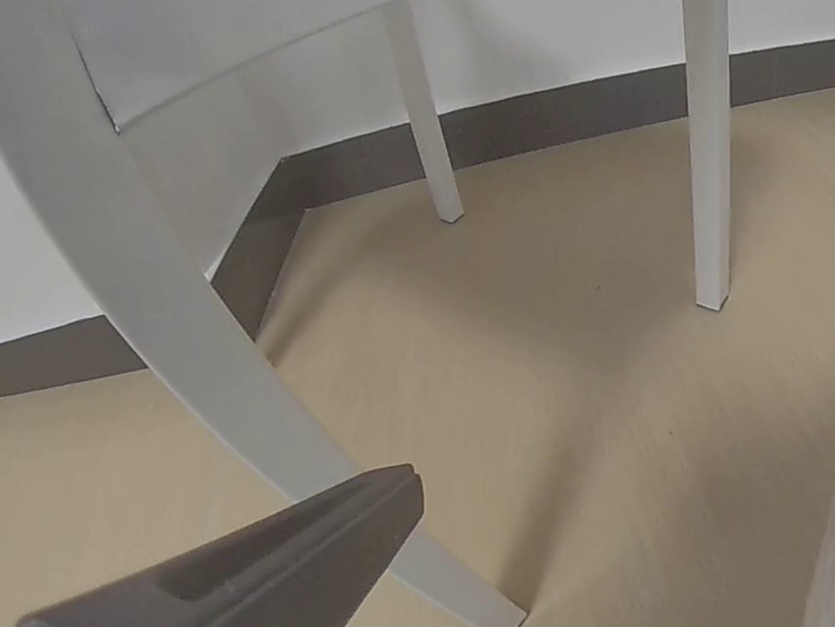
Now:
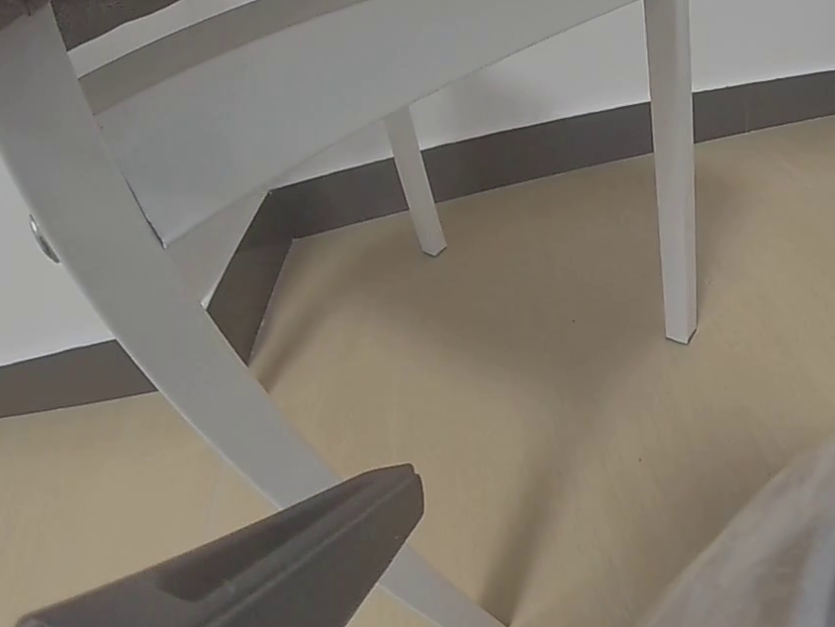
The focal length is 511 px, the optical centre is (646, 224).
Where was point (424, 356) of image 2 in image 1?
[441, 324]
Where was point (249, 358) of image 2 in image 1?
[256, 332]
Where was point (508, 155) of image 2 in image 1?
[528, 120]
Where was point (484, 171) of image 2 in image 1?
[504, 137]
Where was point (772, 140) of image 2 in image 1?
[801, 106]
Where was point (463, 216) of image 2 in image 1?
[482, 183]
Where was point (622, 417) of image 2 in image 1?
[651, 387]
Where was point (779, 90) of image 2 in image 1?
[808, 55]
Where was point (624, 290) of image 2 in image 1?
[651, 256]
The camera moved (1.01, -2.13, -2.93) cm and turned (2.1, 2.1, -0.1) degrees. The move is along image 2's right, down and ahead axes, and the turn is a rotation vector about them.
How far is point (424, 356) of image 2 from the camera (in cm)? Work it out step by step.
Same point in image 1: (441, 324)
Lens distortion: too large to triangulate
Depth by eye ≈ 52.8 cm
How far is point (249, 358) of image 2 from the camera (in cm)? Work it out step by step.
Same point in image 1: (256, 332)
Lens distortion: too large to triangulate
Depth by eye ≈ 52.4 cm
